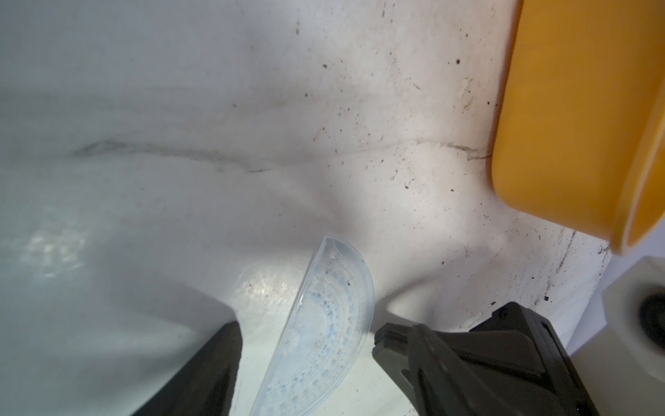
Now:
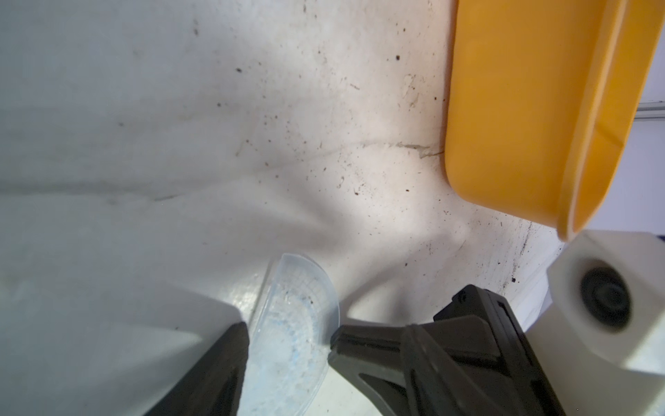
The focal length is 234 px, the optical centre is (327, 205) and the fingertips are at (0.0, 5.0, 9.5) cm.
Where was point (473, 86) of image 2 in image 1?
[527, 93]
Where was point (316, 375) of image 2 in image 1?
[350, 353]
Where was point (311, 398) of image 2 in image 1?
[345, 374]
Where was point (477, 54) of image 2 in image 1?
[534, 62]
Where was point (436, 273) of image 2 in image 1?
[470, 276]
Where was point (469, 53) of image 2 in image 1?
[526, 61]
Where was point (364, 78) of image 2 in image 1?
[426, 79]
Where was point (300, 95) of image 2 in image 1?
[370, 91]
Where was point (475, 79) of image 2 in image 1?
[530, 86]
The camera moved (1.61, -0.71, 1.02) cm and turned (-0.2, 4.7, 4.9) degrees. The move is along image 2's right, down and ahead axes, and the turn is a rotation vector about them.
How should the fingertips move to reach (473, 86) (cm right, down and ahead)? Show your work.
In image 1: (527, 93)
Lens distortion: small, but non-square pixels can throw off triangulation
Depth by eye ≈ 12.2 cm
Right of the camera ≈ 7.7 cm
Down from the camera ≈ -5.8 cm
From the fingertips = (right, down, depth) - fingertips = (7.7, -5.8, 12.2) - (0.0, 5.0, 9.5) = (7.7, -10.8, 2.7) cm
If I closed now, would that point be between the fingertips? no
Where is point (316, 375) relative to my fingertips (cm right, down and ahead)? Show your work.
In image 1: (350, 353)
Lens distortion: small
Corrected for the turn = (350, 353) rotated by (0.2, -4.7, -4.9) degrees = (343, 349)
Parallax in x = 343 - 316 = 27 px
Pixels from centre = 343 - 327 = 16 px
Depth = (focal length * move right - pixels from centre * move ahead) / parallax = (234 * 1.61 - 16 * 1.02) / 27 = (376.74 - 16.32) / 27 = 360.42 / 27 = 13.3 cm
Right of the camera ≈ -0.6 cm
Down from the camera ≈ 9.0 cm
From the fingertips = (right, down, depth) - fingertips = (-0.6, 9.0, 13.3) - (0.0, 5.0, 9.5) = (-0.6, 4.0, 3.8) cm
If I closed now, would that point be between the fingertips? no
